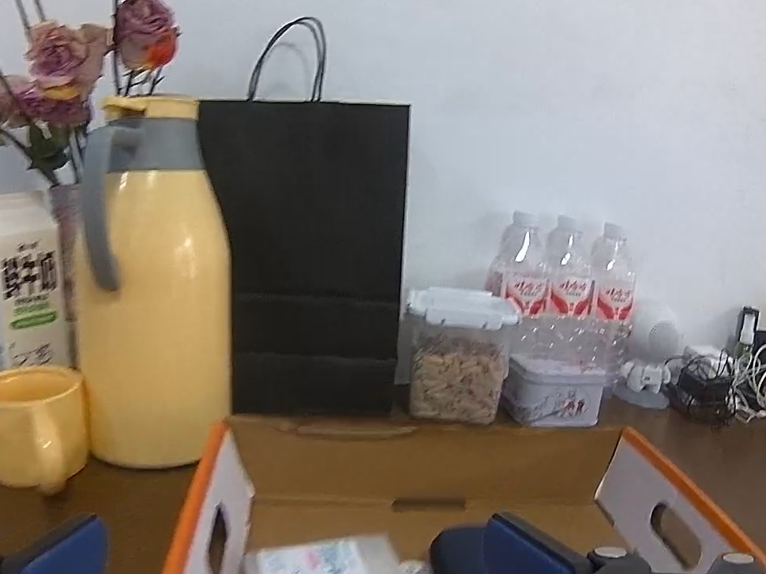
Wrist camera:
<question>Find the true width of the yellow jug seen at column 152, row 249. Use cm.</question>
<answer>13.2 centimeters.</answer>
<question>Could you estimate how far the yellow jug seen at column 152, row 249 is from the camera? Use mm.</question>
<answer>446 millimeters.</answer>
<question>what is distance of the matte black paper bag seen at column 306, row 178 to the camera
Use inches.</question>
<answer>22.4 inches.</answer>
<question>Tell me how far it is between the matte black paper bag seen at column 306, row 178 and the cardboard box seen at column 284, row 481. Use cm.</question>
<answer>30.2 centimeters.</answer>
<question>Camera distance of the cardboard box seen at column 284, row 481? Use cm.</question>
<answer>44.9 centimeters.</answer>
